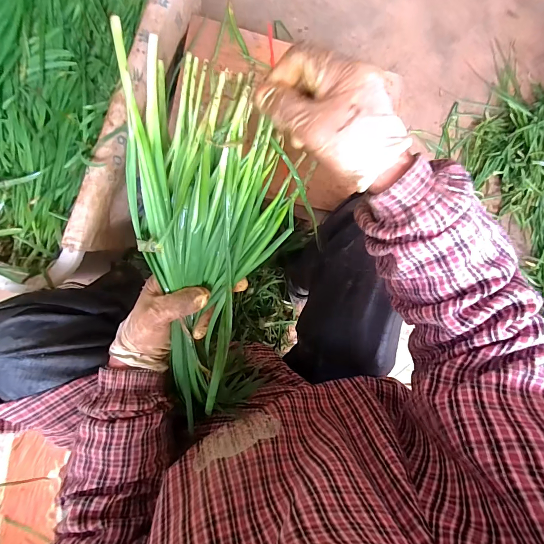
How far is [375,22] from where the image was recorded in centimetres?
87.9

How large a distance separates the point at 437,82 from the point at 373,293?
2.648 feet

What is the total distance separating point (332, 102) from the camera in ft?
0.785

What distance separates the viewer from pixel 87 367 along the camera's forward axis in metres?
0.401

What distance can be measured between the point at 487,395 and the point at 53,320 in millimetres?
459

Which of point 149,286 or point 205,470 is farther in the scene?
point 149,286

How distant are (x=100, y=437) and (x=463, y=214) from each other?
37.9 centimetres

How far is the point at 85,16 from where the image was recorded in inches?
20.99

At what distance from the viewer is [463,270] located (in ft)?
0.856

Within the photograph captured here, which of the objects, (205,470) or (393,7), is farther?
(393,7)

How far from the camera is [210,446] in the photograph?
0.313 meters

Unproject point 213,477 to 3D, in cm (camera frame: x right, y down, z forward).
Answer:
(-5.0, 17.6, 27.5)

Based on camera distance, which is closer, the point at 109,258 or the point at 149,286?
the point at 149,286

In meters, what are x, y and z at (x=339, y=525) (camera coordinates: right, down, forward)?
(0.043, 0.163, 0.207)

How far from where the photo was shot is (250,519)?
252 millimetres

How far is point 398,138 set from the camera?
0.247 metres

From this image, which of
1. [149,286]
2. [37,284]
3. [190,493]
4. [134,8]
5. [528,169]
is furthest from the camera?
[528,169]

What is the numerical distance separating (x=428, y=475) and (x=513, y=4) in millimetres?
1289

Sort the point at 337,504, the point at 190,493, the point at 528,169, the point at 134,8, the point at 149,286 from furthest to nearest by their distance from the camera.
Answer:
the point at 528,169 > the point at 134,8 > the point at 149,286 > the point at 190,493 > the point at 337,504

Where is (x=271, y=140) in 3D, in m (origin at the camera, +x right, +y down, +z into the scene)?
(0.000, -0.132, 0.324)

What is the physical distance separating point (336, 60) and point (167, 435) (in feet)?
1.270

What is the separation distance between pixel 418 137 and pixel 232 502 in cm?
95.8

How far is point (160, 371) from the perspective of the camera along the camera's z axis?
0.360 m
